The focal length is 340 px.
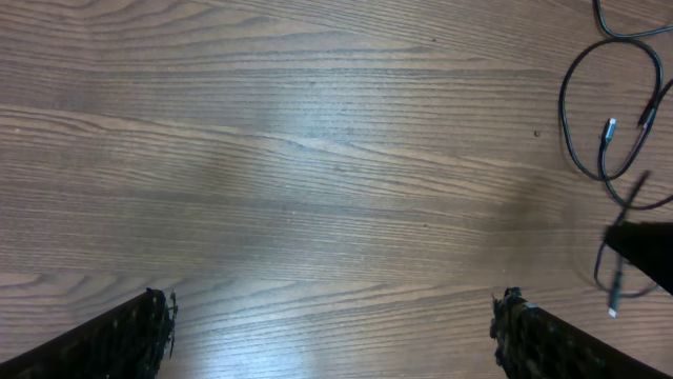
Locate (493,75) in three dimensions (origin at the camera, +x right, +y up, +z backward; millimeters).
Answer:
(191, 141, -416)

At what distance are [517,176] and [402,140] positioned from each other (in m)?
0.17

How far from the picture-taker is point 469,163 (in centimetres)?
42.1

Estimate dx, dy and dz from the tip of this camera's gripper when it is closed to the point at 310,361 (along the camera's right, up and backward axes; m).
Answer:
(-0.031, -0.170, -0.309)

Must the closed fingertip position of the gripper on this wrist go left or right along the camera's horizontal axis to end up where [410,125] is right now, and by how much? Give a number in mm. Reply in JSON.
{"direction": "right", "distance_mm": 86}

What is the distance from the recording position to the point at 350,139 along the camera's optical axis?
38.7 cm

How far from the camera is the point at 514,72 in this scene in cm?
42.2

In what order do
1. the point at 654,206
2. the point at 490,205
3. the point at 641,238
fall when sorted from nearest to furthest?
the point at 641,238 → the point at 490,205 → the point at 654,206

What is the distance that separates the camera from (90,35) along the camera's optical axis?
0.33 m

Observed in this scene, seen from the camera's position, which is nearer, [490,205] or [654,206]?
[490,205]

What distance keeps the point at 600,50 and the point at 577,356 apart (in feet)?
1.74

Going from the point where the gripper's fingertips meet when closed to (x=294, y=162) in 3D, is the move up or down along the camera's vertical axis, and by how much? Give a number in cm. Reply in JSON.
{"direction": "up", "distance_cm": 6.4}

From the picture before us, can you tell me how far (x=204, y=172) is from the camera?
358 mm

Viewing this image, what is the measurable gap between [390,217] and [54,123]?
359mm

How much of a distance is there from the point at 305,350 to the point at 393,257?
151 mm

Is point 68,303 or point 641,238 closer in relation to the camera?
point 641,238

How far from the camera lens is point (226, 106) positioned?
0.36 metres

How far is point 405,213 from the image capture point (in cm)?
41.0

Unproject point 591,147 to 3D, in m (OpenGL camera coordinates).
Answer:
(0.342, 0.057, -0.457)

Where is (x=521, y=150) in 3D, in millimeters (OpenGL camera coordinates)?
(234, 51, -434)

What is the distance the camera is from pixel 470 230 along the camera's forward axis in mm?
431

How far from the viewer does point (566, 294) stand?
0.47 m

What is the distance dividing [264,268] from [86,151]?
214 millimetres

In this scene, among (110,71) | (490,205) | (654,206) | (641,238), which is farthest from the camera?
(654,206)

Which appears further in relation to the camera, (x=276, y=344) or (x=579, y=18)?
(x=579, y=18)

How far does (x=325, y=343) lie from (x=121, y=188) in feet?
0.93

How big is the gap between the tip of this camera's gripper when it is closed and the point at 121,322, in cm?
5.1
